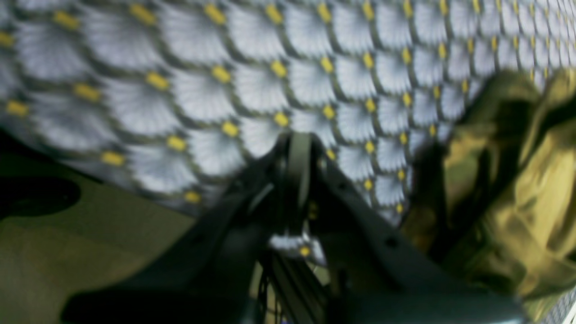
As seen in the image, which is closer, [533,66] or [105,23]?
[105,23]

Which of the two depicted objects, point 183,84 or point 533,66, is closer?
point 183,84

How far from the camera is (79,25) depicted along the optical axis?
9.4 centimetres

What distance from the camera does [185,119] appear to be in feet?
0.373

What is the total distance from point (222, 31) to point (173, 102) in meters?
0.039

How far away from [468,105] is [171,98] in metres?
0.194

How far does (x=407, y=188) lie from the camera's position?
0.174 m

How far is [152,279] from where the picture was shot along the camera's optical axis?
5.2 cm

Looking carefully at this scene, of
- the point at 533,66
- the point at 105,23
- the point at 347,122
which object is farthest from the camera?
the point at 533,66

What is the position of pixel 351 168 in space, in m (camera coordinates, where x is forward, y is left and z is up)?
(0.152, -0.036, -0.003)

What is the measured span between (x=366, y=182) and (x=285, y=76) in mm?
83

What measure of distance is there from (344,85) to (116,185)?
0.125 m

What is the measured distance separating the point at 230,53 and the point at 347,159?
0.087m

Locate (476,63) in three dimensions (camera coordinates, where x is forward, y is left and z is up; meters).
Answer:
(0.170, -0.129, 0.071)

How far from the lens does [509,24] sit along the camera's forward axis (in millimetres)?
175

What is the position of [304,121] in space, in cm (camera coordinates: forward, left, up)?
(13.4, -0.6, 2.4)

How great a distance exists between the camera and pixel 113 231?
780 millimetres

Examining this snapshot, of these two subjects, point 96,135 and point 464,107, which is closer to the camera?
point 96,135

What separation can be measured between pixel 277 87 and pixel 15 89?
0.105 metres

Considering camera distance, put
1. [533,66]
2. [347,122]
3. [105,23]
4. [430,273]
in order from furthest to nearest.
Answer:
[533,66] → [347,122] → [105,23] → [430,273]

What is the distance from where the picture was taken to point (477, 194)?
16.8cm

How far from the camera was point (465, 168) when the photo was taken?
0.549ft

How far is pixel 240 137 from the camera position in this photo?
0.406 feet
